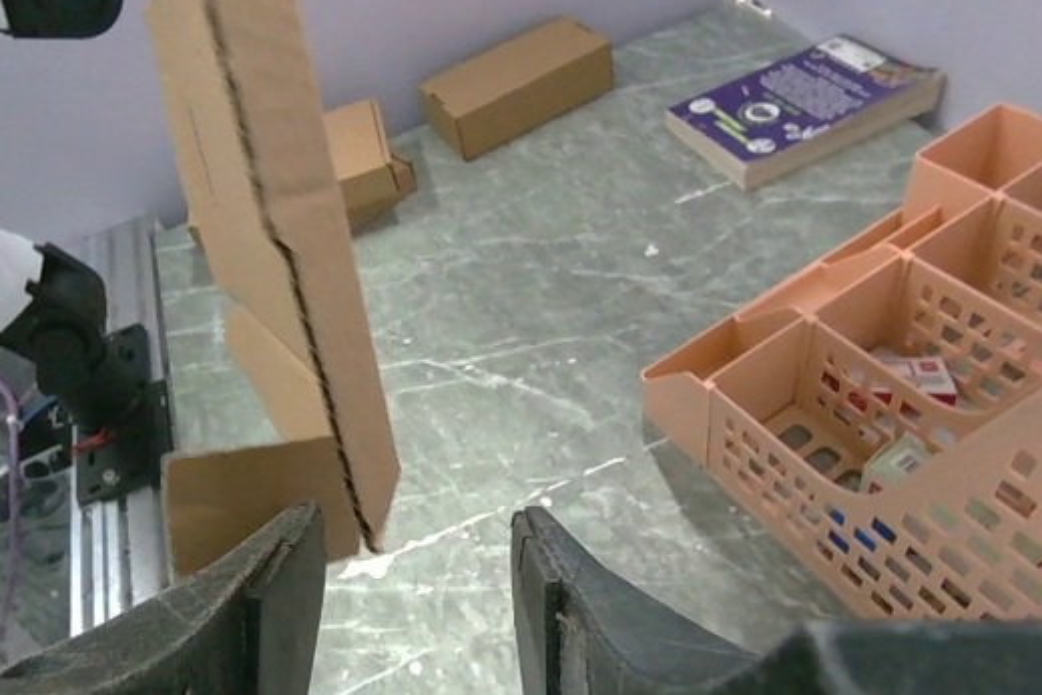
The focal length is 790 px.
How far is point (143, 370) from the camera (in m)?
0.72
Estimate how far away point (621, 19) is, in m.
0.90
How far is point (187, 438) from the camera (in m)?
0.67
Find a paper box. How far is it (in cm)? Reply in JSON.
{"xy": [374, 175], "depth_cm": 74.1}
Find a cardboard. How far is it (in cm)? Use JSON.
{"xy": [539, 75], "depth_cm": 79.0}
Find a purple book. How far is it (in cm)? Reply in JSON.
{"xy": [761, 115], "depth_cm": 71.9}
